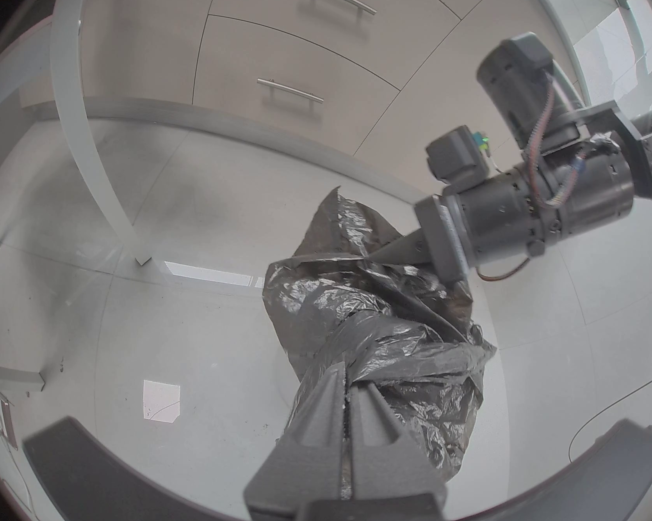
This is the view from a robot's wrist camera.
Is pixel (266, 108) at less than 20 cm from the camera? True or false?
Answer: False.
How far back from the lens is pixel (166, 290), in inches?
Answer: About 12.2 in.
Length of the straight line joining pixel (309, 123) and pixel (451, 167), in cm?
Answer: About 46.2 cm.
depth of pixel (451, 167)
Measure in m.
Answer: About 0.116 m.
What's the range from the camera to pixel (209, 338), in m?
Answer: About 0.310 m.
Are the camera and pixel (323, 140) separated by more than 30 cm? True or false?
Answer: True.
